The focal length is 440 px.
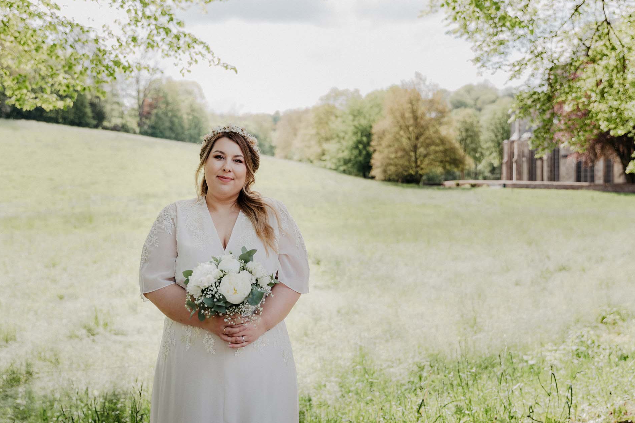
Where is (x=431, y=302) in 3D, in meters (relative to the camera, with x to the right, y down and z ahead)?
(2.12, 1.69, 8.26)

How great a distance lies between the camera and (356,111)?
57.8 ft

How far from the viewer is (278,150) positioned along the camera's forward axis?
57.9 ft

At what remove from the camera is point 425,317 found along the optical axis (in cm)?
748

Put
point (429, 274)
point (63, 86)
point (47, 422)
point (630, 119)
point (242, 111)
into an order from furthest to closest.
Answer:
1. point (242, 111)
2. point (429, 274)
3. point (630, 119)
4. point (63, 86)
5. point (47, 422)

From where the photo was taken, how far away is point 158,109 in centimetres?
1651

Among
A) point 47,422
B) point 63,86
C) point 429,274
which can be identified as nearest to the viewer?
point 47,422

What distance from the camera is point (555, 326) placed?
670 centimetres

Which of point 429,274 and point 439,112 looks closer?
point 429,274

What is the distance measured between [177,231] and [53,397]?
11.8 ft

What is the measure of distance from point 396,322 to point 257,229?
230 inches

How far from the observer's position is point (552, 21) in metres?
5.96

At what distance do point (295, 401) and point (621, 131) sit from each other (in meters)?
5.68

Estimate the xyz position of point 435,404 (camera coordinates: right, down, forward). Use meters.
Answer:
(1.04, 1.70, 3.92)

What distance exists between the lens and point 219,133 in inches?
87.1

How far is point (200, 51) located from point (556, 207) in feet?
44.2

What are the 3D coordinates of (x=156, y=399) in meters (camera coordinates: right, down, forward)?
(-0.80, 0.94, 2.21)

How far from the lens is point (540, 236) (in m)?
12.3

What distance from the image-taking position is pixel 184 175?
17577mm

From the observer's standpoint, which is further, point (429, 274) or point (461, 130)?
point (461, 130)

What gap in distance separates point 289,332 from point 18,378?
3.51 metres

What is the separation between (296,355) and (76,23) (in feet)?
15.8

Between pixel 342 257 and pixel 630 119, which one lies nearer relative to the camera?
pixel 630 119
